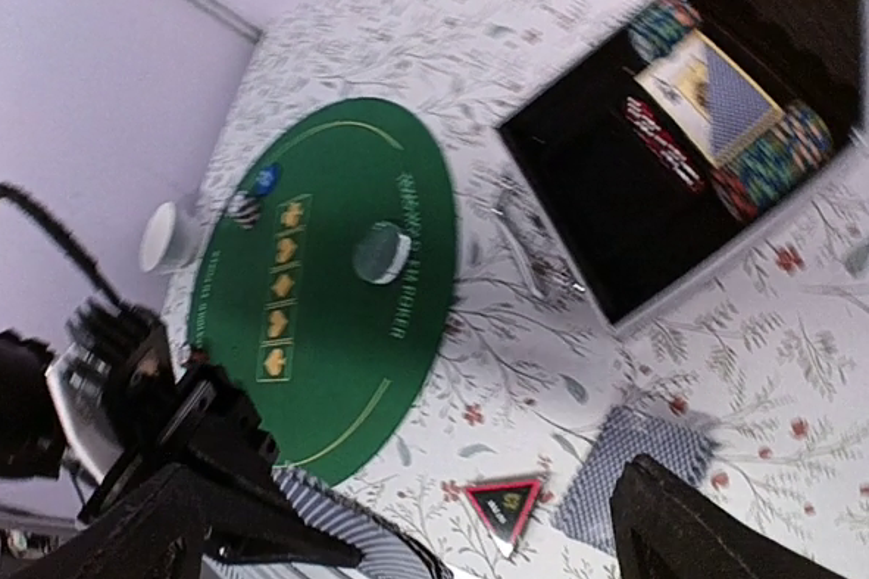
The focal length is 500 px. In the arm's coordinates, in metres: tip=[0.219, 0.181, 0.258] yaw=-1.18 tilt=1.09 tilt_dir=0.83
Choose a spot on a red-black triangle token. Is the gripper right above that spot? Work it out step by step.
Red-black triangle token: pixel (502, 504)
Spot straight below the gripper: (663, 459)
Error right in the picture ≈ -0.113 m
Error up in the picture ≈ -0.018 m
Picture right, in the arm's axes = (cos(yaw), sin(yaw)) = (cos(-1.18), sin(-1.18)) = (0.381, -0.925)
Picture up, in the arm's axes = (-sin(yaw), cos(yaw)) = (0.925, 0.381)
Move = error right × picture right + error up × picture up = -0.113 × (0.381, -0.925) + (-0.018) × (0.925, 0.381) = (-0.060, 0.098) m
New position = tip + move = (0.219, 0.181) + (-0.060, 0.098) = (0.159, 0.279) m
Distance to move = √((-0.060)² + 0.098²) = 0.115 m
Lined up (within 0.02 m)? 0.115 ≥ 0.02, so no
